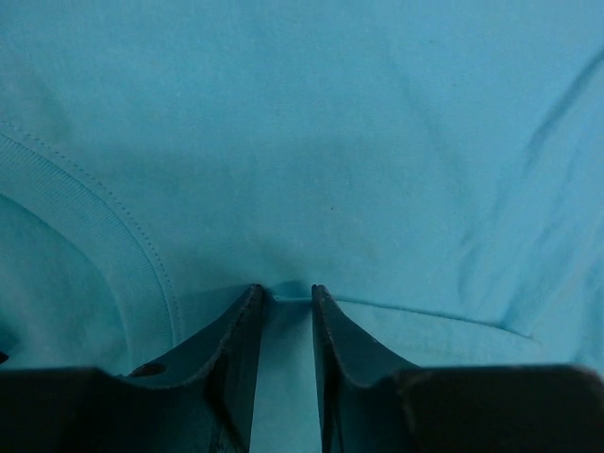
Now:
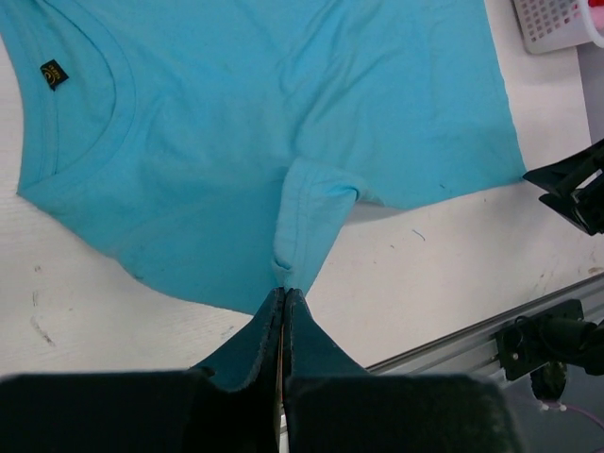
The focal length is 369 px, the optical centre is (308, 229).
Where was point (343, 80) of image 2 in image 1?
[569, 244]
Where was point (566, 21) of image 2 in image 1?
out of view
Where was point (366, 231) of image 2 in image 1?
out of view
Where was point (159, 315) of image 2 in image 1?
out of view
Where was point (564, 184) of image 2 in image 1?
out of view
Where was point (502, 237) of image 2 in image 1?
out of view
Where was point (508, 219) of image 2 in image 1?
out of view
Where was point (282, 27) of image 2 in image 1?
[485, 149]
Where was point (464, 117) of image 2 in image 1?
out of view
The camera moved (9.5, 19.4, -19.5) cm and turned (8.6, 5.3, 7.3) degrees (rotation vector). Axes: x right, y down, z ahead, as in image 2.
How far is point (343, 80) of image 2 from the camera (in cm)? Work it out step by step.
Same point in image 1: (569, 244)
Lens distortion: small
Without the rotation = (569, 244) rotated by (-8.6, -5.3, -7.3) degrees = (526, 268)
Disparity in y = 268 − 80 = 188 px
Pixels from centre = 268 − 229 = 39 px
Depth = (focal length × move down − pixels from centre × move ahead) / disparity = (369 × 19.4 − 39 × (-19.5)) / 188 = (7158.6 − (-760.5)) / 188 = 7919.1 / 188 = 42.1 cm
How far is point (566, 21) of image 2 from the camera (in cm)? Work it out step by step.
Same point in image 1: out of view, so can't triangulate
Depth ≈ 50.7 cm
